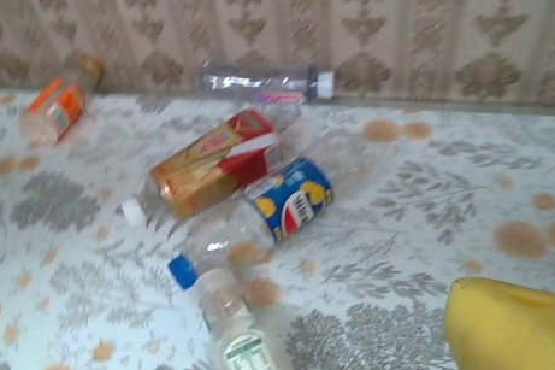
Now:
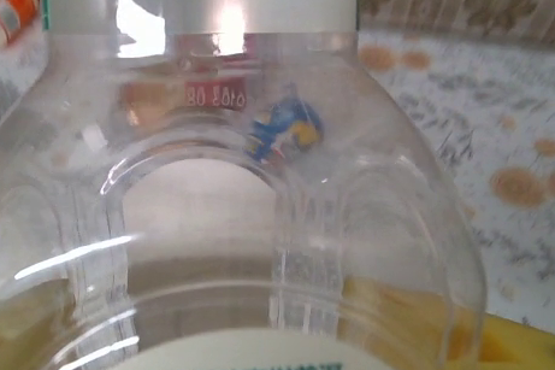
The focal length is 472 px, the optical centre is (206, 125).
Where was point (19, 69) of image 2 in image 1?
[69, 162]
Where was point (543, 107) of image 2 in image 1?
[538, 165]
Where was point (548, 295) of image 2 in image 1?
out of view
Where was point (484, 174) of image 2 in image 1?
[487, 229]
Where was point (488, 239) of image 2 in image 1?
hidden
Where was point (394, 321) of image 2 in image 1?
on the gripper
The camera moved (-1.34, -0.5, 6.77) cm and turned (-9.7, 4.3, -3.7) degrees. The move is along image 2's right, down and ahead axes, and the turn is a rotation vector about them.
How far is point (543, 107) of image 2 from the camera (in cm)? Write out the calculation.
In image 1: (538, 165)
Lens distortion: small
With the camera's turn undone = (538, 165) rotated by (9.7, -4.3, 3.7) degrees = (486, 104)
Disparity in x = 486 - 543 = -57 px
Pixels from centre = 486 - 206 = 280 px
Depth = (focal length * move right - pixels from centre * move ahead) / disparity = (472 * (-1.34) - 280 * 6.77) / (-57) = (-632.48 - 1895.6) / (-57) = -2528.08 / (-57) = 44.4 cm
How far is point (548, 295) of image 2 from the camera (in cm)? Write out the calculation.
In image 1: out of view, so can't triangulate
Depth: about 34.0 cm
